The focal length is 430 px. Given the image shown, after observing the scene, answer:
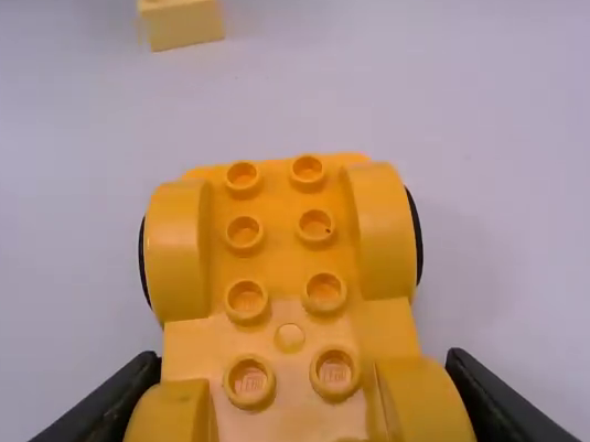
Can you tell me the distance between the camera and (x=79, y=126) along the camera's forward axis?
16.3 centimetres

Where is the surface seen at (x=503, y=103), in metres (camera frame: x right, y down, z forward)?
(0.077, -0.043, 0.156)

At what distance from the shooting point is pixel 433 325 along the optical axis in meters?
0.11

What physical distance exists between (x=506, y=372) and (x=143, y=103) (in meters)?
0.15

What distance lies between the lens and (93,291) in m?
0.12

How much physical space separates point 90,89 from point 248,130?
0.238 ft

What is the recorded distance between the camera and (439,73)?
0.553ft

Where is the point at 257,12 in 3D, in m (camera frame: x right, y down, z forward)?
(-0.018, -0.099, 0.203)

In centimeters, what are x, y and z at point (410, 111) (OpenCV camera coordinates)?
(4.2, -4.0, 15.7)

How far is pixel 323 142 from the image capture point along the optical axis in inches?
5.89

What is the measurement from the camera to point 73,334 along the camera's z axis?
11.4cm

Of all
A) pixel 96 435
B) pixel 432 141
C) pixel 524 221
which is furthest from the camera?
pixel 432 141

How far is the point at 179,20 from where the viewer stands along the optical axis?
0.586 ft

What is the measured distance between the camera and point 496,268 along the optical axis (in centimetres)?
11.8

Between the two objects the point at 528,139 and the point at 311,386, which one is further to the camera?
the point at 528,139

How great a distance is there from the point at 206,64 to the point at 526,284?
145mm

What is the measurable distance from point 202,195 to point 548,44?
0.17 metres

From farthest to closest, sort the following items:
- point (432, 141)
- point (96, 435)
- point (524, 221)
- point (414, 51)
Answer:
point (414, 51) > point (432, 141) > point (524, 221) > point (96, 435)

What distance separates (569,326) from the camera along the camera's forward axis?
0.11 metres

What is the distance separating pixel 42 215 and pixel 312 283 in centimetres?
9.9

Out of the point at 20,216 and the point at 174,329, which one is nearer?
the point at 174,329
